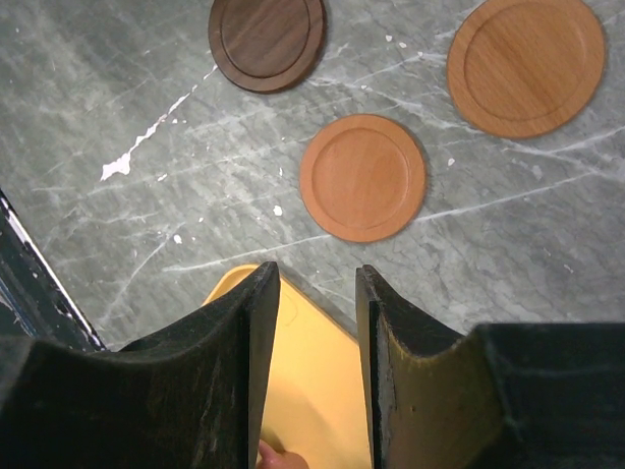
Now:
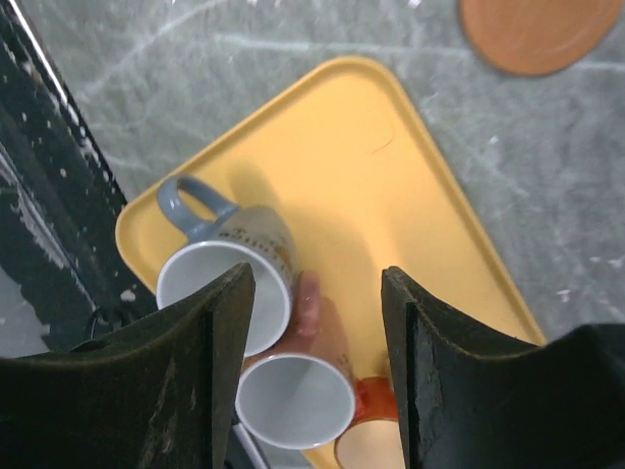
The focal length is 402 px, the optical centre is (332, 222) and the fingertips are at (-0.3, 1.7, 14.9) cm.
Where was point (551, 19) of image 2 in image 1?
[376, 197]
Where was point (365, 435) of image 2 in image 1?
out of view
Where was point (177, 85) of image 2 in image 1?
[150, 307]
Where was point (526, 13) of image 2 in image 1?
[356, 199]
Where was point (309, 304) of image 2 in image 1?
out of view
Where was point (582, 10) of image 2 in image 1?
[397, 184]
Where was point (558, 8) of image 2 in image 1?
[377, 189]
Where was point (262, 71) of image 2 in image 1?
[197, 285]
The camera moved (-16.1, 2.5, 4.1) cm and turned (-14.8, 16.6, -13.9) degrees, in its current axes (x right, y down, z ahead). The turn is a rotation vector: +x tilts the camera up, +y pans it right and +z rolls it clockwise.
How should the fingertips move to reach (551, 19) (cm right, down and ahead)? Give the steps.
In image 1: (376, 197)
Lens distortion: small
Corrected for the turn = (376, 197) rotated by (14.8, -16.6, 13.9) degrees = (277, 86)
Shift in x = 277 − 551 = -274 px
Pixels from centre = 277 − 332 = -55 px
Depth = (focal length × move right − pixels from centre × move ahead) ÷ shift = (402 × (-16.1) − (-55) × 4.1) ÷ (-274) = (-6472.2 − (-225.5)) ÷ (-274) = -6246.7 ÷ (-274) = 22.8 cm
Right of the camera ≈ 12.6 cm
Down from the camera ≈ -11.7 cm
From the fingertips = (right, down, depth) − fingertips = (12.6, -11.7, 22.8) − (-0.3, 1.7, 14.9) = (12.9, -13.4, 7.9) cm
Between the fingers? no
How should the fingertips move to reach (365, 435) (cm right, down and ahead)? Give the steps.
In image 1: out of view, so can't triangulate
Depth ≈ 27.6 cm
Right of the camera ≈ 2.3 cm
Down from the camera ≈ 14.8 cm
From the fingertips = (right, down, depth) − fingertips = (2.3, 14.8, 27.6) − (-0.3, 1.7, 14.9) = (2.6, 13.1, 12.7) cm
Between the fingers? no
